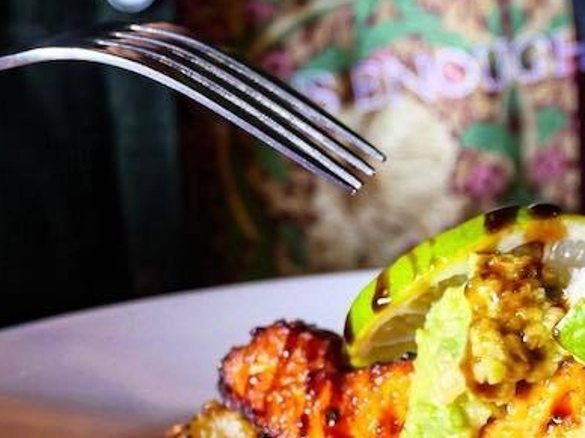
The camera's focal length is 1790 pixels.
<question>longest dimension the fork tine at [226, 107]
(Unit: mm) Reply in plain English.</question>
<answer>About 62 mm, I think.</answer>
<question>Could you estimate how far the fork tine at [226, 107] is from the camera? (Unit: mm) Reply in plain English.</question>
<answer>Around 360 mm.</answer>
